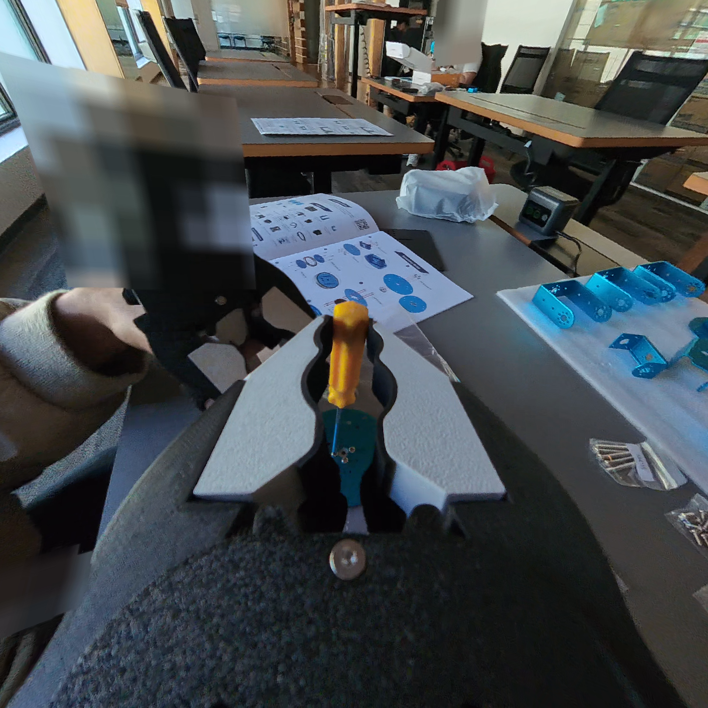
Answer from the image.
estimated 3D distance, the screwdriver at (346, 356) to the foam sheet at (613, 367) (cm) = 33.4
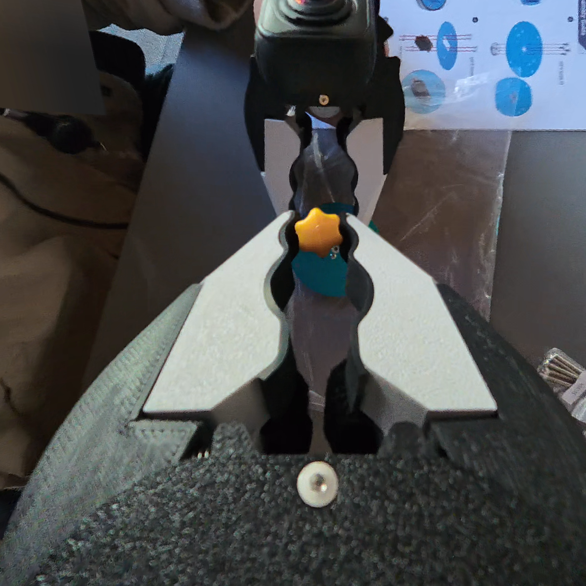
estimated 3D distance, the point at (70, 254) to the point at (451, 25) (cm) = 40.2
